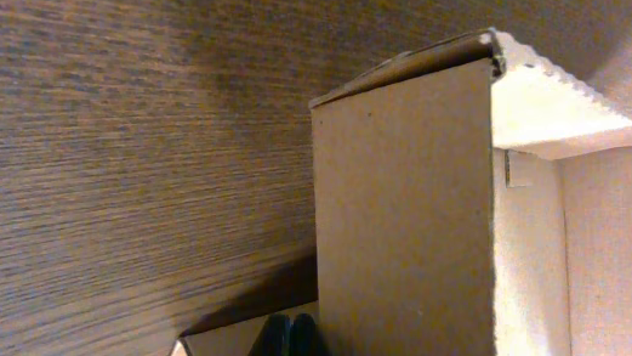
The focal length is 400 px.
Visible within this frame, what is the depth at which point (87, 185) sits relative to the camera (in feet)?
0.266

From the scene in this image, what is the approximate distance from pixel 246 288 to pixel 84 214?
0.074m

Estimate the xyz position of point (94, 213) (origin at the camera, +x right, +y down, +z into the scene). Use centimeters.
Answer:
(-5.0, 0.8, 8.6)

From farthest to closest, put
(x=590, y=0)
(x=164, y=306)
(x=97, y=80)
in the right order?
1. (x=590, y=0)
2. (x=164, y=306)
3. (x=97, y=80)

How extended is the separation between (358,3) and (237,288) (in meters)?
0.102

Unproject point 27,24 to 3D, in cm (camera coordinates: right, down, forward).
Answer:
(-4.5, -2.4, 5.9)

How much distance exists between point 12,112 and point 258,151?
5.5 centimetres

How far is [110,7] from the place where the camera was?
0.211 feet

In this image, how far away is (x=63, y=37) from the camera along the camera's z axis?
0.063 meters

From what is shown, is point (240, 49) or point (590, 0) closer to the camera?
point (240, 49)

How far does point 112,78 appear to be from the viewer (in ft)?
0.233

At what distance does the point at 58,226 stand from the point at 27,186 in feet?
0.043

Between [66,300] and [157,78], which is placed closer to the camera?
[157,78]

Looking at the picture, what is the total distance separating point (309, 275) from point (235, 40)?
0.113m

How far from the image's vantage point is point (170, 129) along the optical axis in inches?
3.35

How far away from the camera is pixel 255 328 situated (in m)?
0.159

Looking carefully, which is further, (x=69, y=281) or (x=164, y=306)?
(x=164, y=306)

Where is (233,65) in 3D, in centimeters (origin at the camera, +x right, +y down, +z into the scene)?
(-1.8, -2.4, 8.5)

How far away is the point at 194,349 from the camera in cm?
14.0

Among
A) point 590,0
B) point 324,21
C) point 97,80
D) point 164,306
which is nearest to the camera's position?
point 97,80

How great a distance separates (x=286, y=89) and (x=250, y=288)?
83 mm

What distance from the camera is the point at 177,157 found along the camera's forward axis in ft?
0.297

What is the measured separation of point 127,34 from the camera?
0.224ft
